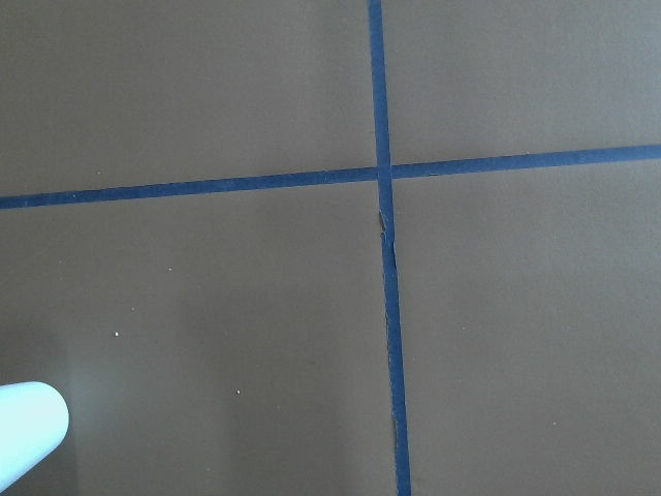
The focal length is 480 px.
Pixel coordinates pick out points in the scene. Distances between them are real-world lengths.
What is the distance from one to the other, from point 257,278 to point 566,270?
0.226m

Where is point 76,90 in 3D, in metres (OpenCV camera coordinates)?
(-0.204, -0.125, 0.382)

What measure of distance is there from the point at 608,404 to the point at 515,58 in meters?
0.258

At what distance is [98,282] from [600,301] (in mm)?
377

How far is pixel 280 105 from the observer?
14.40 inches

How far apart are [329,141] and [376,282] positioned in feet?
0.369

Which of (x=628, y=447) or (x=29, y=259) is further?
(x=29, y=259)

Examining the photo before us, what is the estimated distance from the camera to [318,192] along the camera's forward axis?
361mm

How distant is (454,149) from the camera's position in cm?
35.3

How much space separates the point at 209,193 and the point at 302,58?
0.413ft

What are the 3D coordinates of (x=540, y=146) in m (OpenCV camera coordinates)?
(0.152, -0.073, 0.347)

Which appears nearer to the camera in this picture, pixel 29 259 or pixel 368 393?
pixel 368 393

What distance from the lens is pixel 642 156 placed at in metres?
0.340

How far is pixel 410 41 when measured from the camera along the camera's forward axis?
358 millimetres

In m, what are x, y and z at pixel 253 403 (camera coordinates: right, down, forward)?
(-0.059, 0.119, 0.361)

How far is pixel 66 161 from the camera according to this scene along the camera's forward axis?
1.251ft

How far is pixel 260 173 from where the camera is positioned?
0.366 metres

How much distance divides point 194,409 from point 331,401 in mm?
105

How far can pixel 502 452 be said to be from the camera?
0.343 metres

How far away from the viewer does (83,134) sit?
0.380 meters

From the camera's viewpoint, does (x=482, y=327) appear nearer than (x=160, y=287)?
Yes
